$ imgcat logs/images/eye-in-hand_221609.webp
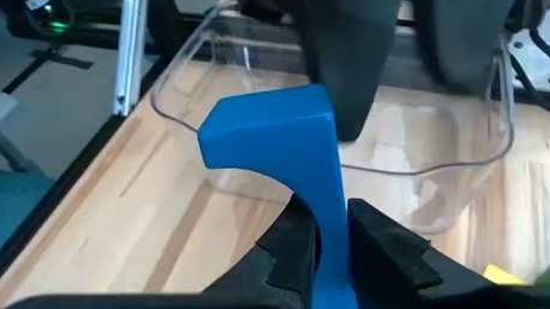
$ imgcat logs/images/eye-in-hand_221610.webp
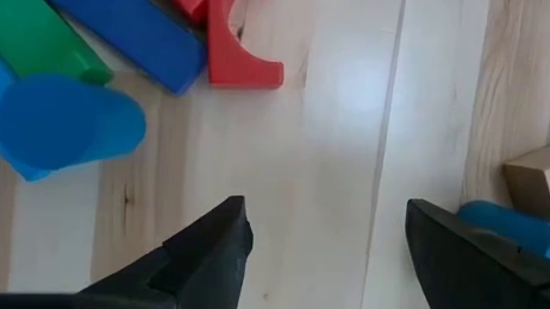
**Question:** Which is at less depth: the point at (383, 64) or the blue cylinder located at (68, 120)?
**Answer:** blue cylinder located at (68, 120)

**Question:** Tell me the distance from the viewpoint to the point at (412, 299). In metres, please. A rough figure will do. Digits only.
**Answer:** 0.20

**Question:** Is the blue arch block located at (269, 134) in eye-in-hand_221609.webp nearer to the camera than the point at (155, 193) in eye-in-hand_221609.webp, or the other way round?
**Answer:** blue arch block located at (269, 134) in eye-in-hand_221609.webp

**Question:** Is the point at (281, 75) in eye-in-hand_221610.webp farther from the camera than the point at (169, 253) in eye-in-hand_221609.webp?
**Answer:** No

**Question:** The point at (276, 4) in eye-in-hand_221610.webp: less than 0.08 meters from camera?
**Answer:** No

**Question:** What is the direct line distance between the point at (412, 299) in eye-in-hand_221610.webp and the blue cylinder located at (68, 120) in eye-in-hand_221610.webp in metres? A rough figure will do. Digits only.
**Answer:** 0.18

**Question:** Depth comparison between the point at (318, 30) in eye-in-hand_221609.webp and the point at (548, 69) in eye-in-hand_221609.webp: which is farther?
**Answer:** point at (548, 69) in eye-in-hand_221609.webp

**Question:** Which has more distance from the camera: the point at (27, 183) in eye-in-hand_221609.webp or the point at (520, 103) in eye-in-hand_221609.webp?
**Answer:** point at (27, 183) in eye-in-hand_221609.webp

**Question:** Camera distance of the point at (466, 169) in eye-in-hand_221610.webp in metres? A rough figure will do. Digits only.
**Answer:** 0.19

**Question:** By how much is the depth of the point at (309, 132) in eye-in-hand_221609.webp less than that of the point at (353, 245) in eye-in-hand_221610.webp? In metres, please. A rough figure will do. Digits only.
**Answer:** 0.11

